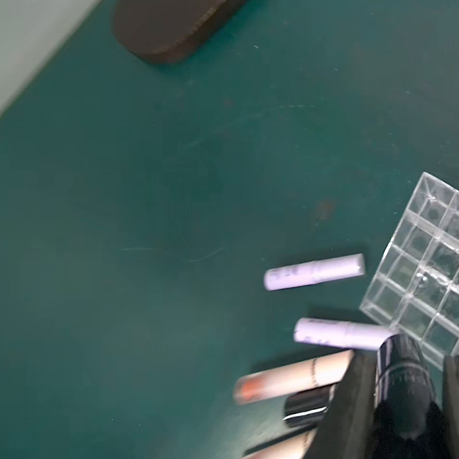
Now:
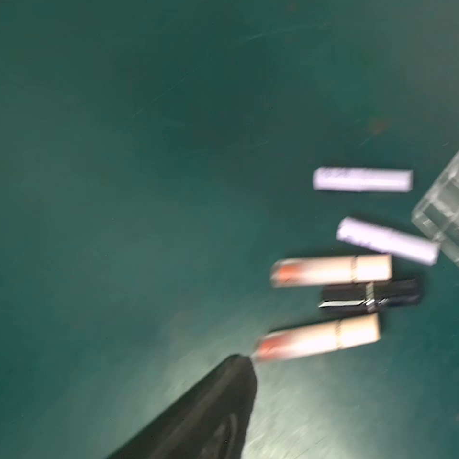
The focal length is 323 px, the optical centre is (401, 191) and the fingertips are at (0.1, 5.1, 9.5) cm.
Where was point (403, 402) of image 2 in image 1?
out of view
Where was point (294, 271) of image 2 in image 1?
[256, 386]
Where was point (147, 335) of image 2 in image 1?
out of view
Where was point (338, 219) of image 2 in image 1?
[294, 321]
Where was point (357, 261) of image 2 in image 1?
[316, 365]
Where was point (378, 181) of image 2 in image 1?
[328, 271]
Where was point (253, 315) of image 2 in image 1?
[228, 435]
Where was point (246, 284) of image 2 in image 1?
[214, 404]
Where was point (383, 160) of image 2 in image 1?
[335, 243]
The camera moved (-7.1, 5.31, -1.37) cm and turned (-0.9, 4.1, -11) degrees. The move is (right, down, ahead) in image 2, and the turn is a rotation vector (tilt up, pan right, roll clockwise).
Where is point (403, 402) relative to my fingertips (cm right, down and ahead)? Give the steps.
Match in image 1: out of view, so can't triangulate
Depth ≈ 24.4 cm
Right of the camera ≈ 0.2 cm
Down from the camera ≈ 14.9 cm
Offset = (right, down, depth) − fingertips = (0.2, 14.9, 24.4) − (0.1, 5.1, 9.5) = (0.1, 9.8, 14.9) cm
Is that point where the fingertips would close? no
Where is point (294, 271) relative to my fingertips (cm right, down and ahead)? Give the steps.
Match in image 1: (256, 386)
Lens distortion: small
Corrected for the turn = (256, 386) rotated by (0.9, -4.1, 11) degrees = (193, 352)
Shift in x = 193 − 294 = -101 px
Pixels from centre = 193 − 401 = -208 px
Depth = (focal length × move right − pixels from centre × move ahead) ÷ shift = (323 × (-7.1) − (-208) × (-1.37)) ÷ (-101) = (-2293.3 − 284.96) ÷ (-101) = -2578.26 ÷ (-101) = 25.5 cm
Right of the camera ≈ -8.5 cm
Down from the camera ≈ 5.9 cm
Offset = (right, down, depth) − fingertips = (-8.5, 5.9, 25.5) − (0.1, 5.1, 9.5) = (-8.6, 0.8, 16.0) cm
Is that point where the fingertips would close? no
